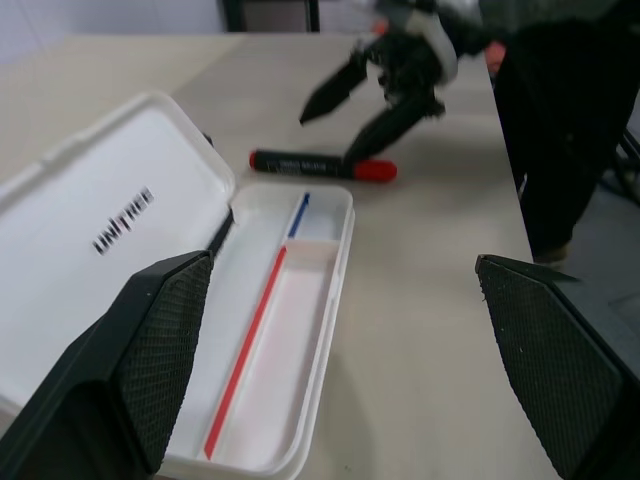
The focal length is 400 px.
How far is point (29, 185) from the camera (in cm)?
17.1
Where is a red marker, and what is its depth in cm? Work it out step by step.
Location: (263, 160)
Edge pixels: (249, 160), (396, 172)
Size in pixels = √((396 - 249)² + (172 - 160)²) = 147 px
Real size ≈ 12.3 cm
Distance from the camera = focal length × real size / size in pixels = 400 × 12.3 / 147 = 33.5 cm
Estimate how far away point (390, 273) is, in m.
0.24
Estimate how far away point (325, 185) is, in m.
0.32
